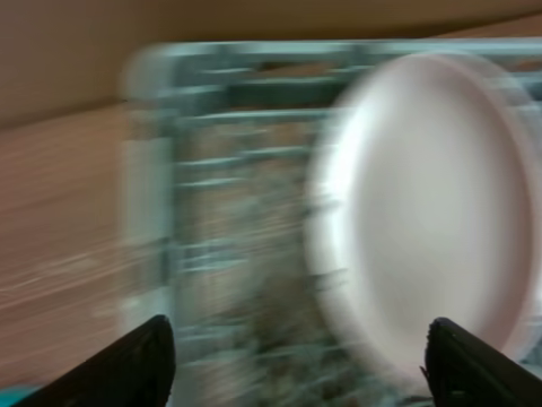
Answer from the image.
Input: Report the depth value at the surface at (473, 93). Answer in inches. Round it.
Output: ~9 inches
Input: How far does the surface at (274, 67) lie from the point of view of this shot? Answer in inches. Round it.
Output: ~11 inches
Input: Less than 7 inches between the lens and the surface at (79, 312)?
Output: no
